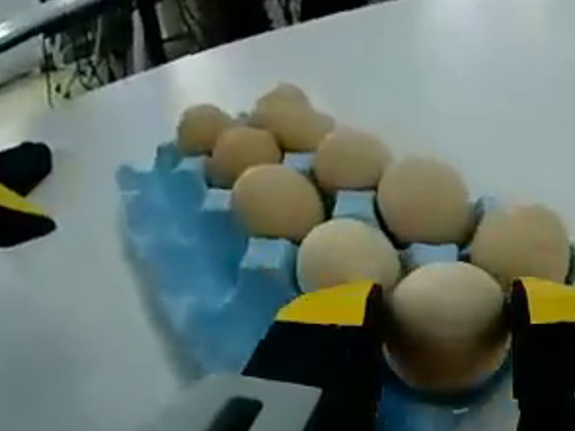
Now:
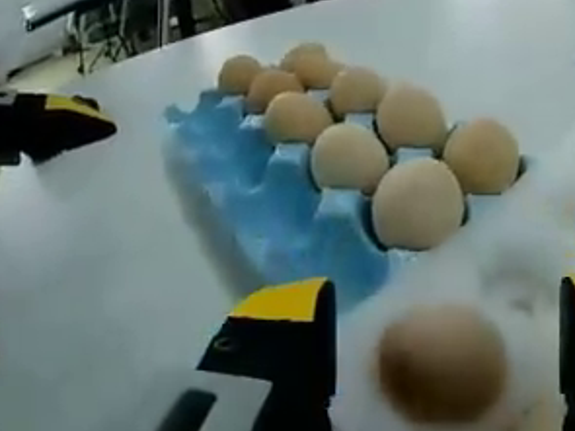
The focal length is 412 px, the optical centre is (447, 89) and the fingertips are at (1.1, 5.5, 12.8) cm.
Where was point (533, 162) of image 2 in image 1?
out of view
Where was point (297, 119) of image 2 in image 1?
[274, 203]
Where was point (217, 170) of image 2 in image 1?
[179, 263]
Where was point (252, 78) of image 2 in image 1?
[217, 136]
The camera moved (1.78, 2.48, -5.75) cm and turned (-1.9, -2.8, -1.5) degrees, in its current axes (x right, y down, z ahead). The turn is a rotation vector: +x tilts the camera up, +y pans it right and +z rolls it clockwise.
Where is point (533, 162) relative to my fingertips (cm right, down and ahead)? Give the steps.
Match in image 1: out of view, so can't triangulate
Estimated depth ~ 21.4 cm
Right of the camera ~ 4.6 cm
Down from the camera ~ 3.9 cm
From the fingertips = (right, down, depth) - fingertips = (4.6, 3.9, 21.4) - (1.1, 5.5, 12.8) = (3.5, -1.6, 8.6) cm
Between the fingers? no
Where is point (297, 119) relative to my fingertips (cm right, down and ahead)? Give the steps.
Match in image 1: (274, 203)
Lens distortion: too large to triangulate
Estimated depth ~ 22.1 cm
Right of the camera ~ -8.5 cm
Down from the camera ~ 1.7 cm
From the fingertips = (right, down, depth) - fingertips = (-8.5, 1.7, 22.1) - (1.1, 5.5, 12.8) = (-9.6, -3.8, 9.3) cm
Between the fingers? no
